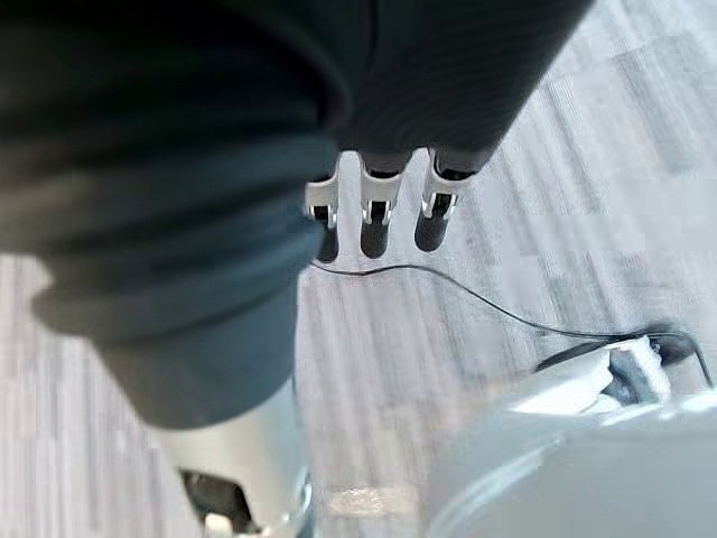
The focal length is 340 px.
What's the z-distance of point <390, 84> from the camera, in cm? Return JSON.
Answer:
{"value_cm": 6.0}
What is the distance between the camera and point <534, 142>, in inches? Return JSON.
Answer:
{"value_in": 24.4}
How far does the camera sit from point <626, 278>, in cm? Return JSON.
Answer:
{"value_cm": 52.7}
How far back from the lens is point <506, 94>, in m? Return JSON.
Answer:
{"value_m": 0.072}
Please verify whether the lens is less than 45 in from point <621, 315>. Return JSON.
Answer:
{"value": true}
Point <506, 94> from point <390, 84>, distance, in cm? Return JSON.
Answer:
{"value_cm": 3.0}
